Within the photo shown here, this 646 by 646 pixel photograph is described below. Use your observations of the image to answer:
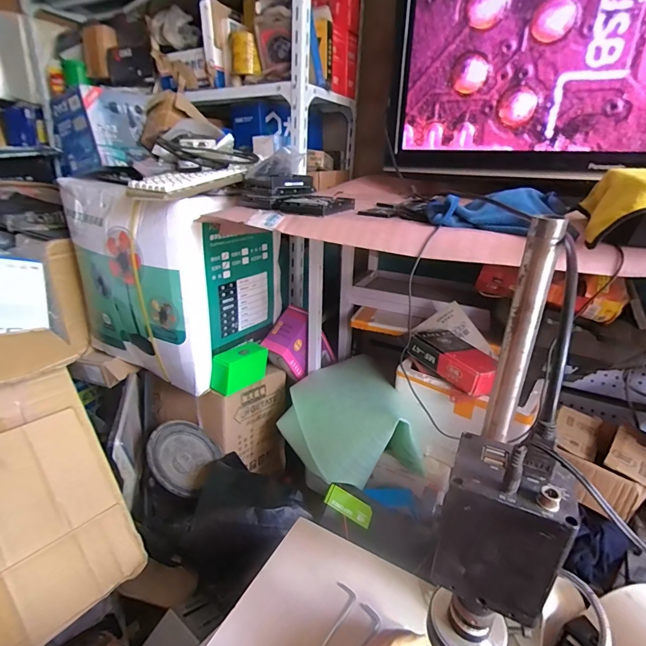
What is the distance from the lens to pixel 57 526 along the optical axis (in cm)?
65.4

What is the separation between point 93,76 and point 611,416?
2.058m

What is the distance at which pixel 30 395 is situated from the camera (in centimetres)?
72.9

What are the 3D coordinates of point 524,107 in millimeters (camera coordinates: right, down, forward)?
(497, -531, 934)

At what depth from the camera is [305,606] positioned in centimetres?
50.5

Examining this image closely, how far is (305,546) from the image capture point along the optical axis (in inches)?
22.94

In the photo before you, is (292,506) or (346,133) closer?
(292,506)

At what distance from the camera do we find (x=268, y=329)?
3.788ft

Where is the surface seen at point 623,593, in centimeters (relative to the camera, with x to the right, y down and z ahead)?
(31.5, 28.3, 39.8)

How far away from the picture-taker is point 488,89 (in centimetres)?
95.8

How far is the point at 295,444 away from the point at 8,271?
0.869m

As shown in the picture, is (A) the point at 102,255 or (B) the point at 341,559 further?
(A) the point at 102,255

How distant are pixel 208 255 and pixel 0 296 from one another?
0.595 meters

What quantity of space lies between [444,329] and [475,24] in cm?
75.8

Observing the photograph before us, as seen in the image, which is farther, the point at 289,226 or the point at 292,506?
the point at 292,506

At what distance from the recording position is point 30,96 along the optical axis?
143.4cm

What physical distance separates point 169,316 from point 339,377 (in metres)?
0.465

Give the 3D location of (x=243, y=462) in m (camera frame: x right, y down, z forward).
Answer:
(-0.230, 0.405, 1.106)

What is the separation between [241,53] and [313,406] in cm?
98.9

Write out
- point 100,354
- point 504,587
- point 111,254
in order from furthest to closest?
point 100,354 → point 111,254 → point 504,587

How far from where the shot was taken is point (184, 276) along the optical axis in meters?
0.870

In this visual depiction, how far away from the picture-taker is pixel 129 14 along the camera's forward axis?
108.8 centimetres

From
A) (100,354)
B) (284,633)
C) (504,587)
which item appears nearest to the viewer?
(504,587)
